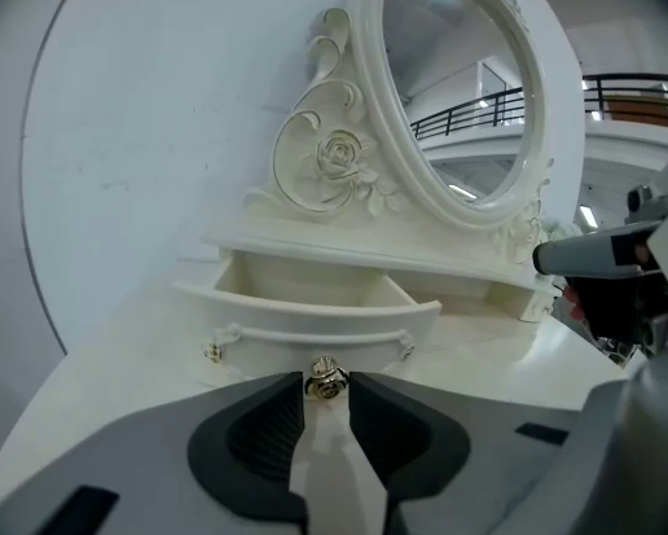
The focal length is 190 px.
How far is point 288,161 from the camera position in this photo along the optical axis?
0.232 metres

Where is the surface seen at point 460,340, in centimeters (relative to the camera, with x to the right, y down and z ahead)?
(19.2, 10.7, 25.6)

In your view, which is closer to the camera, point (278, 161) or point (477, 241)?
point (278, 161)

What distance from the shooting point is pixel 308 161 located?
23.6 cm

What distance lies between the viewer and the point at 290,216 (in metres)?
0.261

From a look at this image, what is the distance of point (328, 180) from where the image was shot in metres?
0.249

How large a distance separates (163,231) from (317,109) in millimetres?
303

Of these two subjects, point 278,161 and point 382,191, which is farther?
point 382,191

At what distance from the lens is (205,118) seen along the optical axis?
0.224 meters

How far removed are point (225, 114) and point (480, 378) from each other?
50.9 centimetres

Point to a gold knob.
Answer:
(326, 380)

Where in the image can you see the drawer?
(300, 299)

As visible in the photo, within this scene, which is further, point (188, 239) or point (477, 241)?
point (477, 241)

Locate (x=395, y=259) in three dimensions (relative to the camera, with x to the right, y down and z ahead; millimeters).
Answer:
(58, -8, 181)

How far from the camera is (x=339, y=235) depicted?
0.279 metres

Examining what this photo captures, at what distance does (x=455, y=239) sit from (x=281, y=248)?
0.340 m

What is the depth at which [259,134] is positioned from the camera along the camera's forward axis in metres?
0.252

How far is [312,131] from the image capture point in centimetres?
22.6

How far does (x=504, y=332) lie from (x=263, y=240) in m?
0.435
